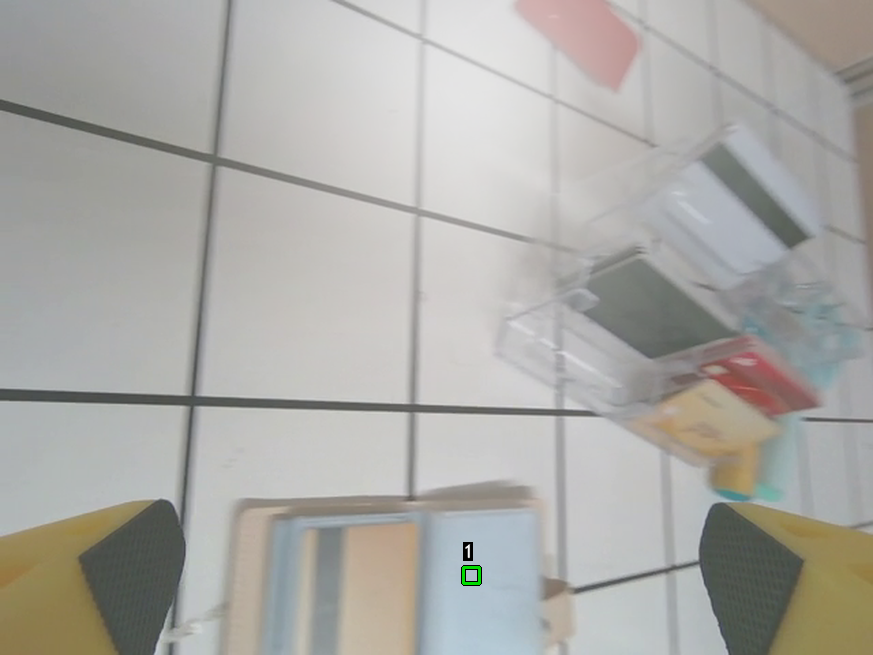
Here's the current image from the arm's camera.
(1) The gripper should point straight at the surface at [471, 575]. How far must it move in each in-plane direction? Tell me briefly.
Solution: Jog 1 inch right and 6 inches down.
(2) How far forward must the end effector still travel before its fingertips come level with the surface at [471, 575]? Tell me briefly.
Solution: 4 inches.
